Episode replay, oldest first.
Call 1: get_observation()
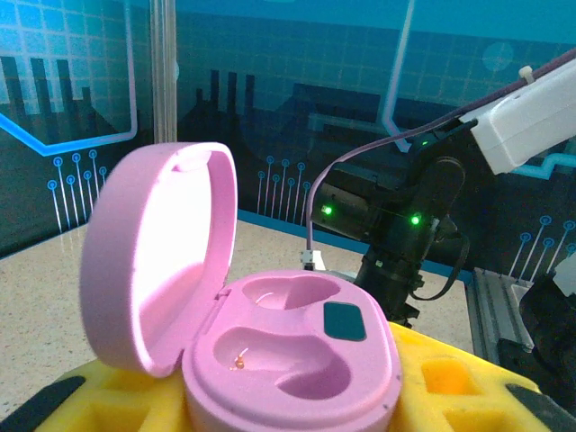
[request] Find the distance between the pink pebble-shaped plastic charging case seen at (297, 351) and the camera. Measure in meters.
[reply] 0.073
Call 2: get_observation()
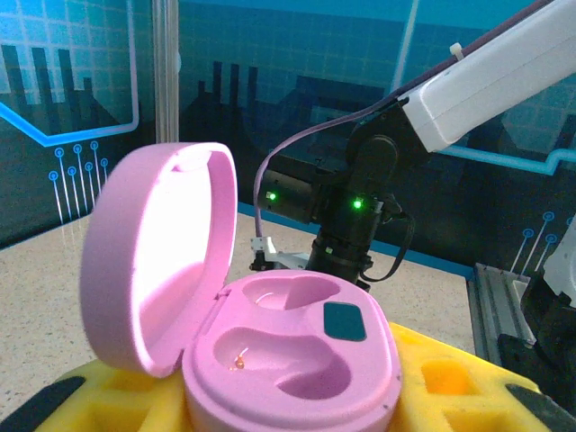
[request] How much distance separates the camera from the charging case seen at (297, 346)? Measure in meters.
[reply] 0.073
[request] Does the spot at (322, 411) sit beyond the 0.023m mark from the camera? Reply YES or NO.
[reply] YES
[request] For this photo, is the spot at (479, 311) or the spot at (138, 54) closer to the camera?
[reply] spot at (479, 311)
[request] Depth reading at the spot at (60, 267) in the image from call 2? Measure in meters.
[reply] 0.523
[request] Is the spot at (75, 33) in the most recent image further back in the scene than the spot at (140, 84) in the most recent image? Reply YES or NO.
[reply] NO
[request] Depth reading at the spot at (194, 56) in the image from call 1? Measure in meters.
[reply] 0.756
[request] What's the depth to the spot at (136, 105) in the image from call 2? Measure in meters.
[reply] 0.754
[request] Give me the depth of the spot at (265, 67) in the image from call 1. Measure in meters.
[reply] 0.710
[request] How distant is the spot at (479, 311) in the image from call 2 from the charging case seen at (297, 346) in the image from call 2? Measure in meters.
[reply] 0.576
